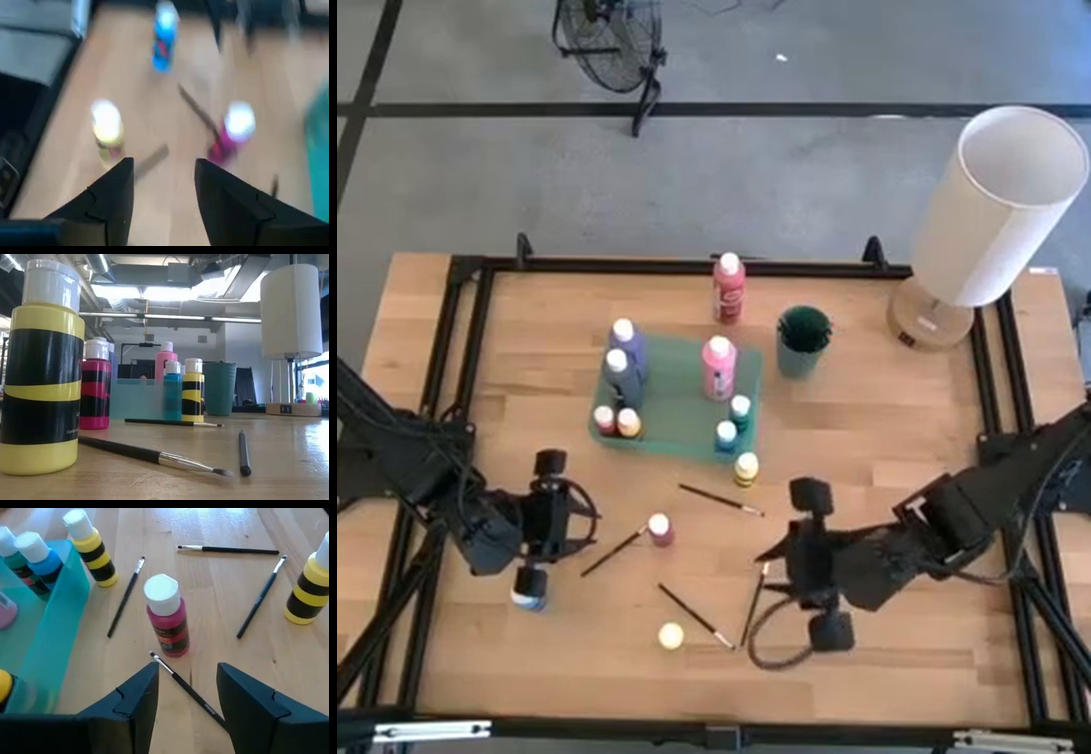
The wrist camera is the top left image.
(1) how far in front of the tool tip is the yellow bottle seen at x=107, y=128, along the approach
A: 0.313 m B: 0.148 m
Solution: B
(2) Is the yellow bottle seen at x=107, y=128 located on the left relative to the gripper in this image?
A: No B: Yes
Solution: B
